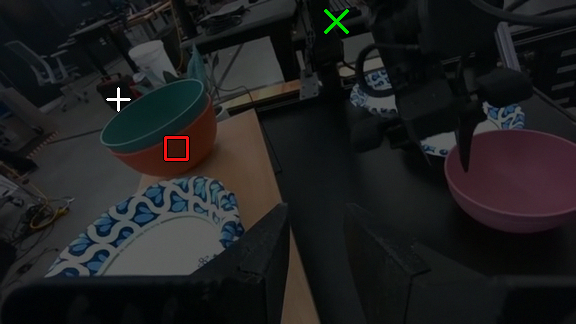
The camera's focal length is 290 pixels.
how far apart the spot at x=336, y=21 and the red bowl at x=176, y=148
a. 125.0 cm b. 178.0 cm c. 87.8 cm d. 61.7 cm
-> c
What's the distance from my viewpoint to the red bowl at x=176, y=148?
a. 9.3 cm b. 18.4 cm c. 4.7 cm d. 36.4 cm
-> d
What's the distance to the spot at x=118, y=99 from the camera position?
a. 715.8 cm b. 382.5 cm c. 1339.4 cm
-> b
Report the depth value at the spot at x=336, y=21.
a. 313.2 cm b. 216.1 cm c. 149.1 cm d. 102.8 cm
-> d
